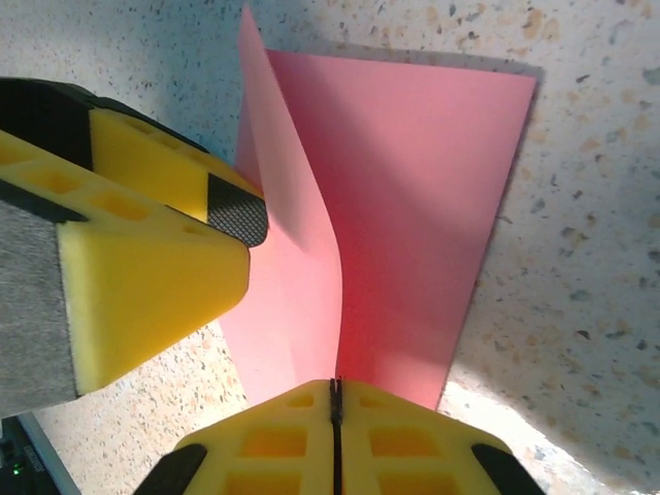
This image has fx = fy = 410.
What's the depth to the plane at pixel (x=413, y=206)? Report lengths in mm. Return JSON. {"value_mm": 106}
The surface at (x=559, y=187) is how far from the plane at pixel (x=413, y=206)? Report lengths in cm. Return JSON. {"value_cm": 3.5}
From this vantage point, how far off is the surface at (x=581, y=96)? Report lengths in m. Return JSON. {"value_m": 0.080}
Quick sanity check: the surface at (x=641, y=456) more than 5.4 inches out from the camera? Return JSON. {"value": false}
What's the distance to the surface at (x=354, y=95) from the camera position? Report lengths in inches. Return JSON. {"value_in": 4.5}
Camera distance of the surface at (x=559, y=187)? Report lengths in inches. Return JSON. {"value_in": 3.3}
